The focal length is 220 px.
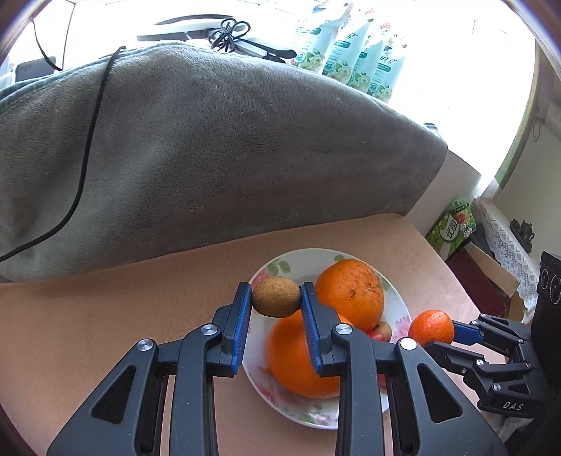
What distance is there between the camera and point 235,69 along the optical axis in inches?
4.39

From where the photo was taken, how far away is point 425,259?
1.034 feet

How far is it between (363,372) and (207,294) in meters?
0.166

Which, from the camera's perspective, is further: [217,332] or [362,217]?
[362,217]

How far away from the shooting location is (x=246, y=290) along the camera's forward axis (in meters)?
0.113

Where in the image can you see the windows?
(456,53)

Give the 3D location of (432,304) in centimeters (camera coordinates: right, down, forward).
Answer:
(23.4, 10.7, 24.7)

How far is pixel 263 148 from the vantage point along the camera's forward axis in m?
0.156

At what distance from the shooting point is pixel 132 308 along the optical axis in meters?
0.157

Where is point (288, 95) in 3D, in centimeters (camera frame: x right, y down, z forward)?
(0.9, -10.2, 13.5)

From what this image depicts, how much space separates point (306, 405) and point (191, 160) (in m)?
0.196

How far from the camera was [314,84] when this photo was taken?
0.141 meters

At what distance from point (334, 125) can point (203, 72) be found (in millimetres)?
121

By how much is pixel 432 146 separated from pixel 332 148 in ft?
0.749

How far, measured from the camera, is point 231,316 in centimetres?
9.0

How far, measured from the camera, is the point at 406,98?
1091 mm

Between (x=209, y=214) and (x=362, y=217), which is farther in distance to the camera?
(x=362, y=217)
